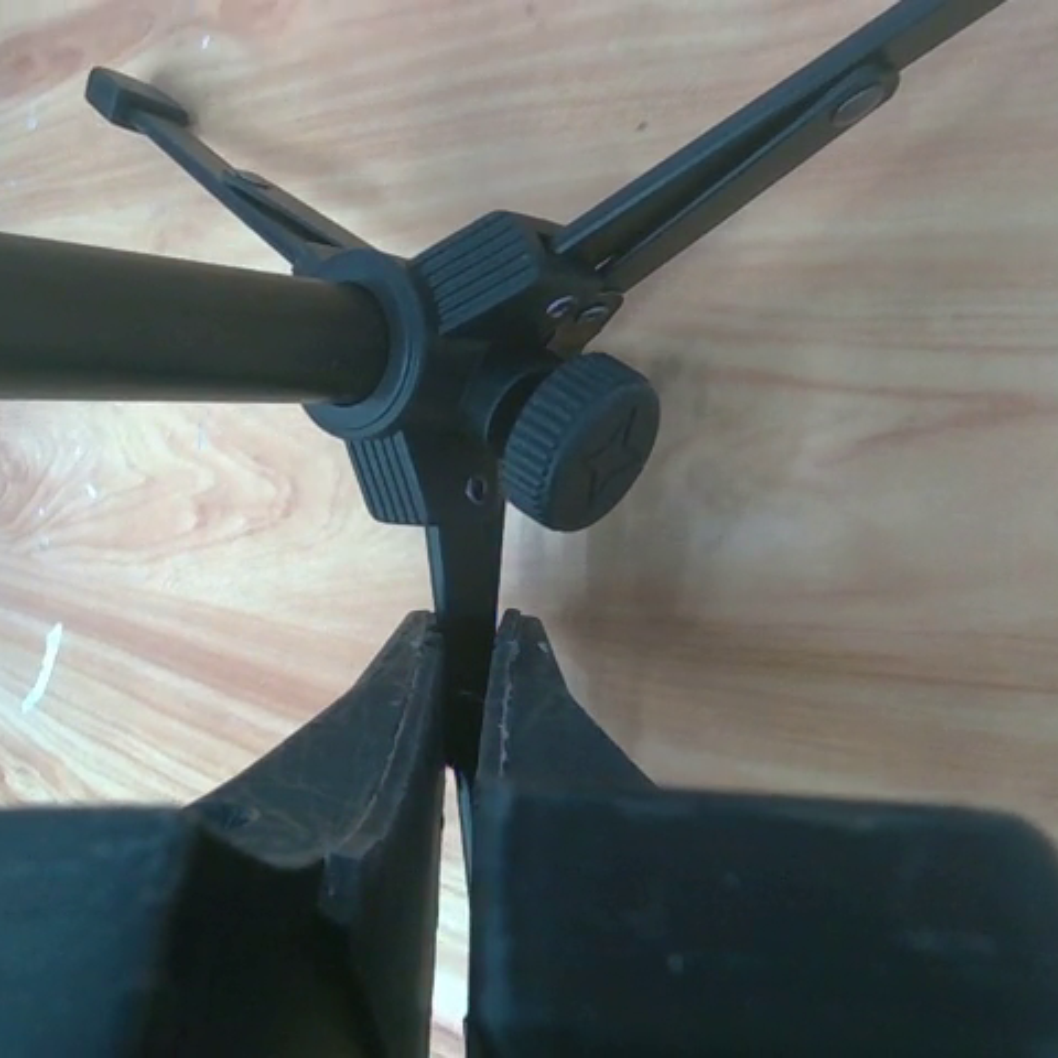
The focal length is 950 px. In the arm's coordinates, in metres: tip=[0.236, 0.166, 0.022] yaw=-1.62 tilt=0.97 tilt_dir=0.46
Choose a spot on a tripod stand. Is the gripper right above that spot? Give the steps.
Tripod stand: at (666, 902)
Going straight down, the gripper lands at: (510, 625)
Error right in the picture ≈ 0.078 m
Error up in the picture ≈ 0.014 m (as if seen from straight overhead; perspective puts the point's pixel below the landing spot)
Picture right, in the arm's axes = (cos(yaw), sin(yaw)) = (cos(-1.62), sin(-1.62)) = (-0.049, -0.999)
Picture up, in the arm's axes = (-sin(yaw), cos(yaw)) = (0.999, -0.049)
Move = error right × picture right + error up × picture up = 0.078 × (-0.049, -0.999) + 0.014 × (0.999, -0.049) = (0.010, -0.079) m
New position = tip + move = (0.236, 0.166) + (0.010, -0.079) = (0.246, 0.087) m
Length of the move = √(0.010² + (-0.079)²) = 0.080 m
Lined up (within 0.02 m)? 0.080 ≥ 0.02, so no
